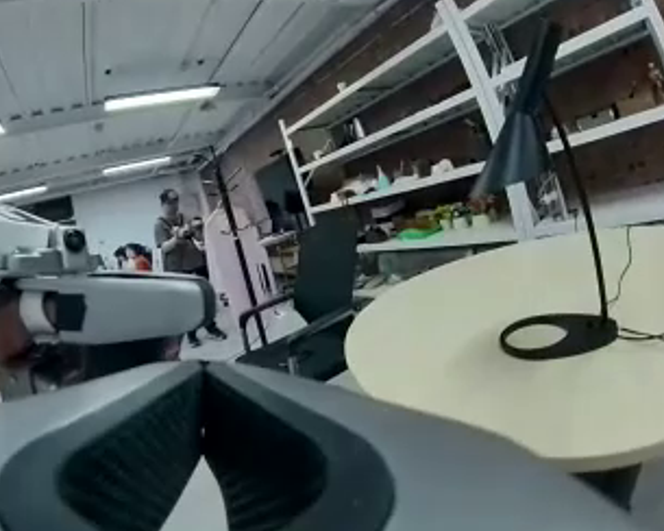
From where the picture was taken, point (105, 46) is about 182.9 centimetres away.
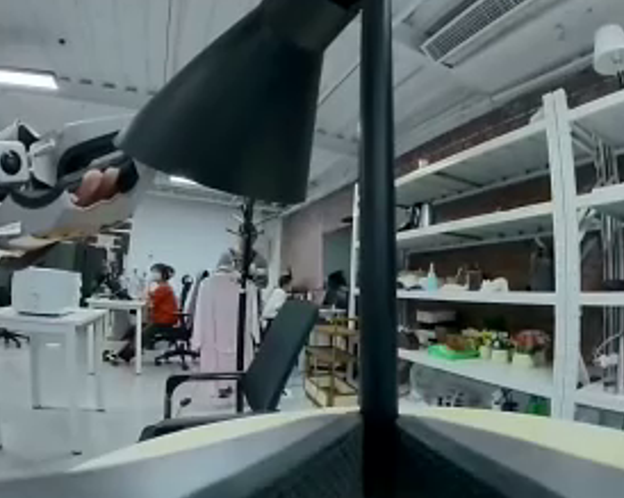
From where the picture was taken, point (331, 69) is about 270.7 centimetres away.
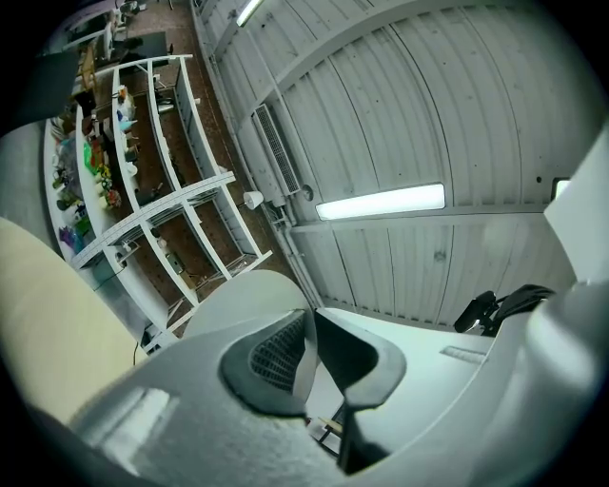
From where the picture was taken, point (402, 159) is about 104.8 centimetres away.
